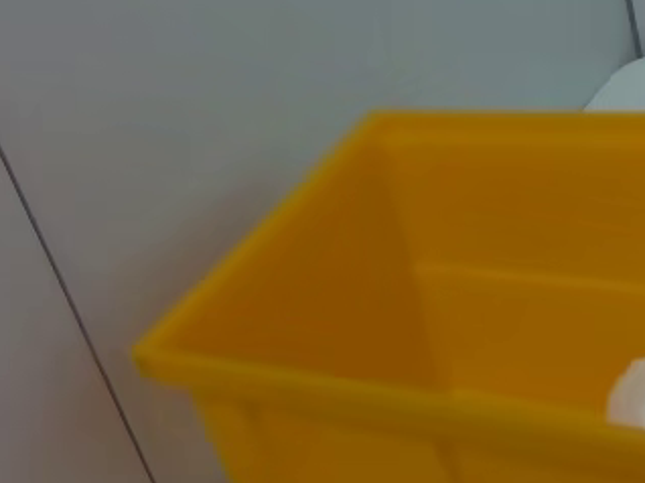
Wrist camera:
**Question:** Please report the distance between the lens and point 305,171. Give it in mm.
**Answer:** It's about 473 mm away.

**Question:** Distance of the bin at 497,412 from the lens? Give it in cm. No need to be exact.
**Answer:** Maybe 28 cm.

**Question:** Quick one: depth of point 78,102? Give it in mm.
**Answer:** Around 385 mm.

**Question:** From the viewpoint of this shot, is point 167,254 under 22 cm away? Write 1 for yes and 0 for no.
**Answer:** 0

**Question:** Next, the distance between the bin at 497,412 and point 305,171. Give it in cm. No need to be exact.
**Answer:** About 21 cm apart.

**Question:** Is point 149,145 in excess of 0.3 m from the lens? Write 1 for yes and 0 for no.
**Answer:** 1

